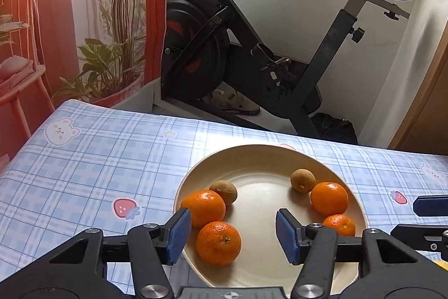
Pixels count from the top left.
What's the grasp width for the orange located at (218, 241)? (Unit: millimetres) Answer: 37 millimetres
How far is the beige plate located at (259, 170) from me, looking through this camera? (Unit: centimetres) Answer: 30.3 centimetres
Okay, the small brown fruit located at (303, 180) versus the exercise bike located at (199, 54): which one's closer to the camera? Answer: the small brown fruit
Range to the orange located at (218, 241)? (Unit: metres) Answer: 0.203 metres
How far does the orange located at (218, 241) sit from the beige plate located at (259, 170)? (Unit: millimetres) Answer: 120 millimetres
